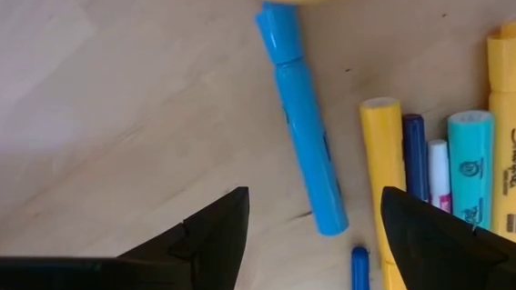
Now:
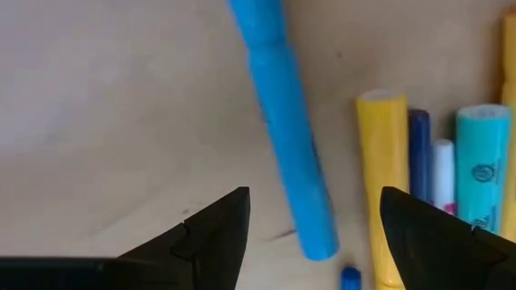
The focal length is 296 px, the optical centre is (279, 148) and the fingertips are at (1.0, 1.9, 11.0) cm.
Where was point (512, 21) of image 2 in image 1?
[493, 42]
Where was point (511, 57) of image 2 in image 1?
[494, 72]
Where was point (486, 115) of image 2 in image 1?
[471, 120]
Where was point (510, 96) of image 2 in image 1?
[495, 104]
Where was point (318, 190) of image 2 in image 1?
[329, 180]
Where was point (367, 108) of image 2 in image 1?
[367, 113]
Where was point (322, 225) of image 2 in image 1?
[334, 208]
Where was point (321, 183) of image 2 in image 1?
[332, 174]
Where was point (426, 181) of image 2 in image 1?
[422, 174]
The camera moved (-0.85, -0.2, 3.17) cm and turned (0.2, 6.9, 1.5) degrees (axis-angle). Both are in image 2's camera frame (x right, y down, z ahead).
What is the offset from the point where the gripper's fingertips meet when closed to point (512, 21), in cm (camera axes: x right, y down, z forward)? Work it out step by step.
Match in image 1: (493, 42)
Lens distortion: small
With the camera's turn undone = (493, 42) rotated by (-0.2, -6.9, -1.5) degrees = (440, 46)
Shift in x = 440 - 512 = -72 px
Pixels from centre = 440 - 279 = 161 px
Depth = (focal length × move right - pixels from centre × move ahead) / shift = (296 × (-0.85) - 161 × 3.17) / (-72) = (-251.6 - 510.37) / (-72) = -761.97 / (-72) = 10.6 cm
Right of the camera ≈ 8.5 cm
Down from the camera ≈ -4.6 cm
From the fingertips = (right, down, depth) - fingertips = (8.5, -4.6, 10.6) - (1.0, 1.9, 11.0) = (7.5, -6.5, -0.4) cm
Between the fingers? no
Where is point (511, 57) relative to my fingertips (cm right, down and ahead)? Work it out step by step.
Match in image 1: (494, 72)
Lens distortion: small
With the camera's turn undone = (494, 72) rotated by (-0.2, -6.9, -1.5) degrees = (442, 74)
Shift in x = 442 - 511 = -69 px
Pixels from centre = 442 - 279 = 163 px
Depth = (focal length × move right - pixels from centre × move ahead) / shift = (296 × (-0.85) - 163 × 3.17) / (-69) = (-251.6 - 516.71) / (-69) = -768.31 / (-69) = 11.1 cm
Right of the camera ≈ 8.9 cm
Down from the camera ≈ -3.5 cm
From the fingertips = (right, down, depth) - fingertips = (8.9, -3.5, 11.1) - (1.0, 1.9, 11.0) = (7.9, -5.4, 0.1) cm
Between the fingers? no
